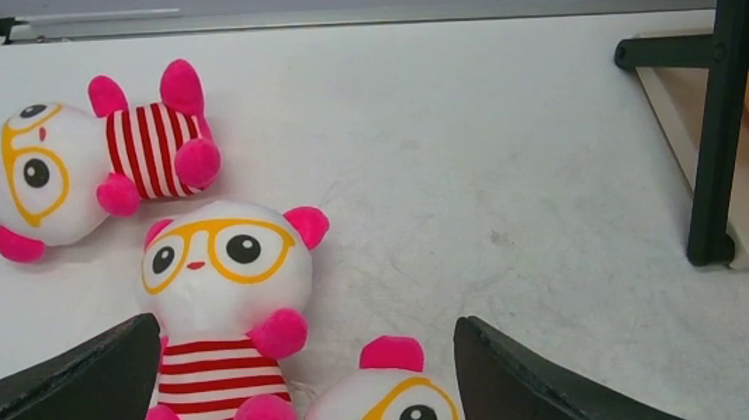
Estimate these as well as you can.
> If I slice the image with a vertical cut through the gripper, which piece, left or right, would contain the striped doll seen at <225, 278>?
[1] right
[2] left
[2] left
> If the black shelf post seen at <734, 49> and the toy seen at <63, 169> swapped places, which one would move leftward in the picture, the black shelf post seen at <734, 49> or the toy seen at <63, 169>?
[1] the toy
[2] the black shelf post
[2] the black shelf post
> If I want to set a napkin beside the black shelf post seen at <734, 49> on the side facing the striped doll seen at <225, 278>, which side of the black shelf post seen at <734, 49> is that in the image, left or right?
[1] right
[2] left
[2] left
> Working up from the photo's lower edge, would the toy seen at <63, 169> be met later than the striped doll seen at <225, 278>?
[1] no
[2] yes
[2] yes
